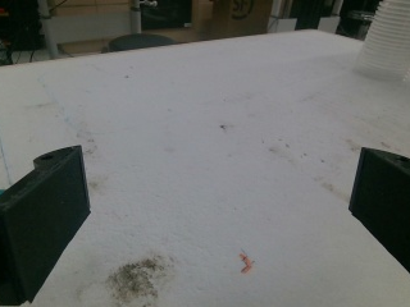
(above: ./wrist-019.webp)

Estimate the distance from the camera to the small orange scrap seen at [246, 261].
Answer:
5.5 inches
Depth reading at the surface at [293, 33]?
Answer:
25.5 inches
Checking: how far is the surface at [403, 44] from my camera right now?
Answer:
14.3 inches
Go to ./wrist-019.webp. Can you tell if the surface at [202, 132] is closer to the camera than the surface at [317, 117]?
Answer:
yes
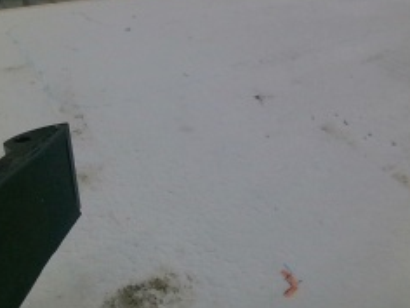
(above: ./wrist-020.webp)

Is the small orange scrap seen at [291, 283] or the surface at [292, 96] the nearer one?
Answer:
the small orange scrap seen at [291, 283]
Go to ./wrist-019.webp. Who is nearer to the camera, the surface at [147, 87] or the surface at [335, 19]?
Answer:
the surface at [147, 87]
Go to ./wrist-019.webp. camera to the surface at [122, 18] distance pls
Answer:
67.3 inches
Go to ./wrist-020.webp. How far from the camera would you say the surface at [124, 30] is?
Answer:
13.3 inches
